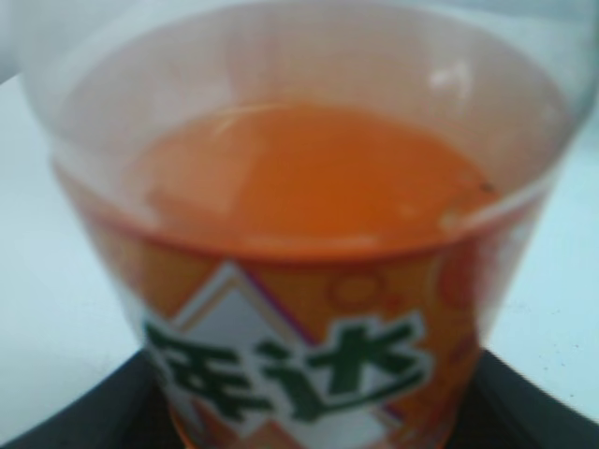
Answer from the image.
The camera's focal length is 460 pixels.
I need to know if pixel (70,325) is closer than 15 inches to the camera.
yes
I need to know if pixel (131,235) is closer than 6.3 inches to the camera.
no
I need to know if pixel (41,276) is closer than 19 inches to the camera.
yes
